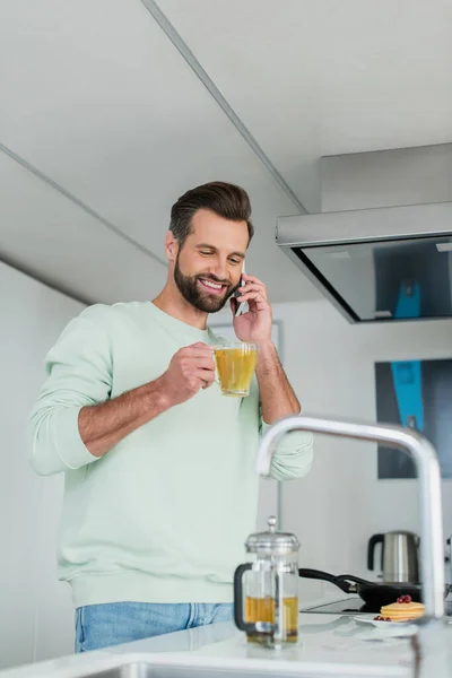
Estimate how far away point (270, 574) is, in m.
1.224
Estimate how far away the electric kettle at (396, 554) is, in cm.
360.9
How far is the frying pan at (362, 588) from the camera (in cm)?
211.5
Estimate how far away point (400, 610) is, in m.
1.679
